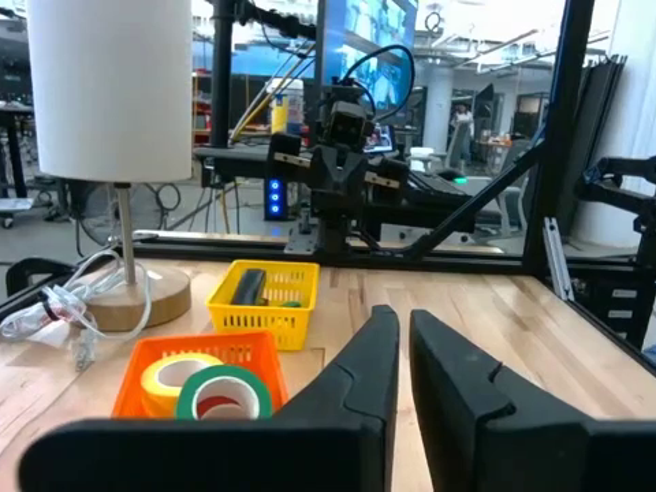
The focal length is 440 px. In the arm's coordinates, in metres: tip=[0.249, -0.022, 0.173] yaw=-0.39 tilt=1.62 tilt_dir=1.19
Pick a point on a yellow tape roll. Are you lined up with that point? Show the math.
Yellow tape roll: pixel (170, 371)
Spot straight below the gripper: below the picture
Error right in the picture ~ -0.139 m
Error up in the picture ~ 0.173 m
Picture right, in the arm's axes = (cos(yaw), sin(yaw)) = (cos(-0.39), sin(-0.39)) = (0.925, -0.380)
Picture up, in the arm's axes = (-sin(yaw), cos(yaw)) = (0.380, 0.925)
Move = error right * picture right + error up * picture up = -0.139 * (0.925, -0.380) + 0.173 * (0.380, 0.925) = (-0.063, 0.213) m
Target = tip + move = (0.249, -0.022) + (-0.063, 0.213) = (0.186, 0.191) m
Distance to move = sqrt((-0.063)**2 + 0.213**2) = 0.222 m
Lined up (within 0.02 m)? 0.222 >= 0.02, so no
